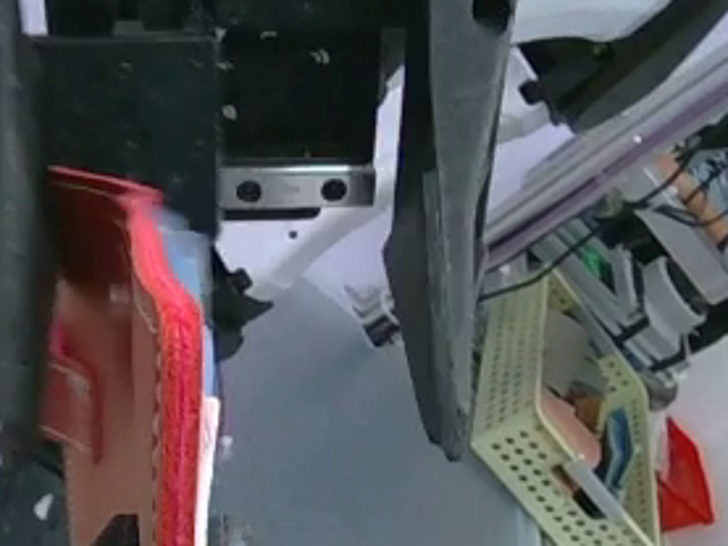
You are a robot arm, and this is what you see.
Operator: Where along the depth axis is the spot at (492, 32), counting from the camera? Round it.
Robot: The camera is separated from the spot at (492, 32) by 19 centimeters.
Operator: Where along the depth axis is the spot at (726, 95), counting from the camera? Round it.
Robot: The camera is separated from the spot at (726, 95) by 84 centimeters.
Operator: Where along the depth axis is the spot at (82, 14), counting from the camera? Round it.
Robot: The camera is separated from the spot at (82, 14) by 22 centimeters.
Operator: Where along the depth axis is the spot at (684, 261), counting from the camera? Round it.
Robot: The camera is separated from the spot at (684, 261) by 96 centimeters.
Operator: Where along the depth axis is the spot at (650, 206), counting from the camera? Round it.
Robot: The camera is separated from the spot at (650, 206) by 93 centimeters.
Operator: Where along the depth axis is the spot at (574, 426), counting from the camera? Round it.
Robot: The camera is separated from the spot at (574, 426) by 104 centimeters.
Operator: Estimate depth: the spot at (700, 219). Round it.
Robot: In camera coordinates, the spot at (700, 219) has a depth of 93 centimeters.
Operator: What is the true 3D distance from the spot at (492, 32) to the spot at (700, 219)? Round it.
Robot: The spot at (492, 32) and the spot at (700, 219) are 79 centimeters apart.
